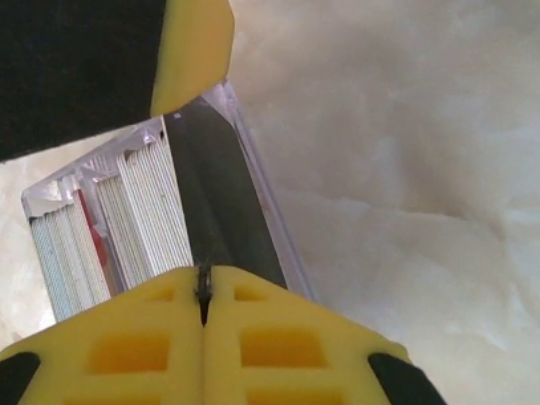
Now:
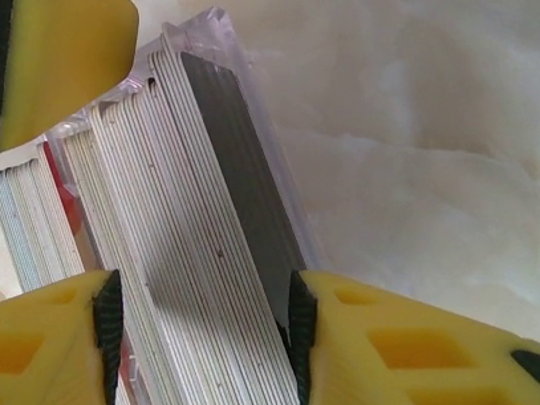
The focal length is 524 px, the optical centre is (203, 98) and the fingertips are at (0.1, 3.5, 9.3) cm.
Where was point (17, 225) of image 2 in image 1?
[54, 261]
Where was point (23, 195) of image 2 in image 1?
[59, 235]
